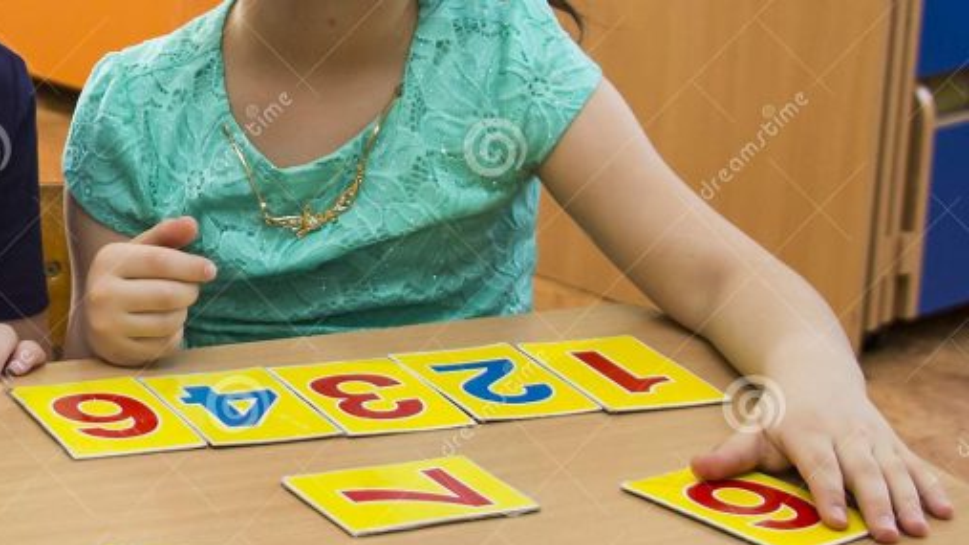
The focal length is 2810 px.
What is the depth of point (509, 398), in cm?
114.2
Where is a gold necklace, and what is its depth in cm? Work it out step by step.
Pixel: (308, 211)
Endpoints: (260, 211), (400, 96)
Size in the image = √((400 - 260)² + (211 - 96)²) = 181 px
True size ≈ 8.6 cm
Depth = focal length × true size / size in the image = 2810 × 8.6 / 181 = 133.5 cm
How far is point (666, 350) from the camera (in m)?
1.215
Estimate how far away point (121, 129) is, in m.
1.359
